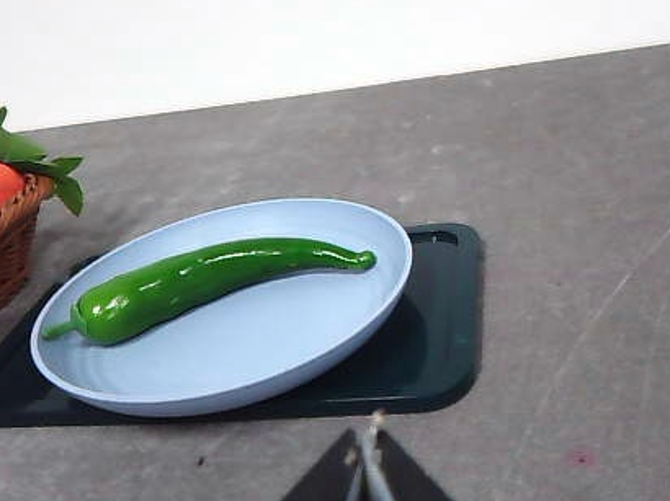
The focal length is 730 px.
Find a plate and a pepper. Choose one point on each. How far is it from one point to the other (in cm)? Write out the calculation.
Plate: pixel (250, 345), depth ≈ 37.6 cm
Pepper: pixel (116, 309), depth ≈ 38.3 cm
Offset in the image plane ≈ 7.3 cm
Depth offset = 38.3 - 37.6 = 0.7 cm
Total distance = √(offset in the image plane² + depth offset²) = √(7.3² + 0.7²) = 7.3 cm
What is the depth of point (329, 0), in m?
0.71
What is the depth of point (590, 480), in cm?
27.3
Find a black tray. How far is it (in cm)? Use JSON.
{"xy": [419, 364], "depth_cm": 34.3}
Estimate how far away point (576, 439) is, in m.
0.29
